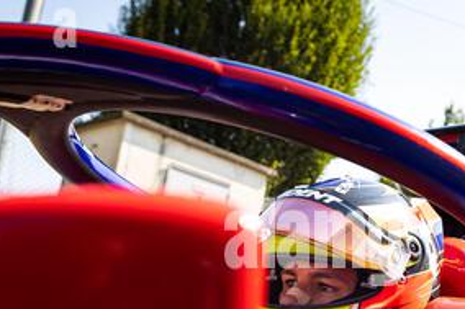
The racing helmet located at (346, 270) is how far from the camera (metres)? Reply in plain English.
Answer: From the lens, the racing helmet located at (346, 270) is about 1.33 meters away.
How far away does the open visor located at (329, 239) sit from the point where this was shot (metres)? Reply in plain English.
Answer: The open visor located at (329, 239) sits 1.31 meters from the camera.
